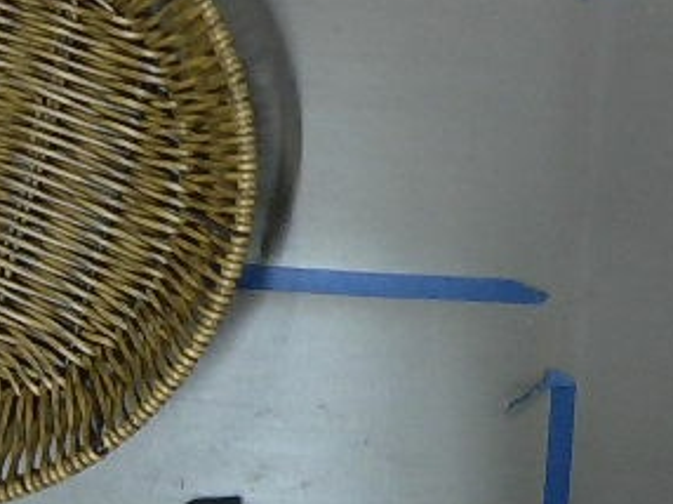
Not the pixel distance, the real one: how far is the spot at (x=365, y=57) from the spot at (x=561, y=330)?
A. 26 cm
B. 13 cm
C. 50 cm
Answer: B
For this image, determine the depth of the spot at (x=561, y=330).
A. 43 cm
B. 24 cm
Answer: A
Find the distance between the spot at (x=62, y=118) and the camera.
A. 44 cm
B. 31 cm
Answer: A
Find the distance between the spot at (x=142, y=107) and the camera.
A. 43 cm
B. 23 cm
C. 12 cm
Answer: A
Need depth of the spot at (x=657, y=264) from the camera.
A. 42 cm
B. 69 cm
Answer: A
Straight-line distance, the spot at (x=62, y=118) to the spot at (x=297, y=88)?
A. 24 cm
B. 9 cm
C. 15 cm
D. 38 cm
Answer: B
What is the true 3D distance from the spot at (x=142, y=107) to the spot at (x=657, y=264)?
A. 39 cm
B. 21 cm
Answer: B
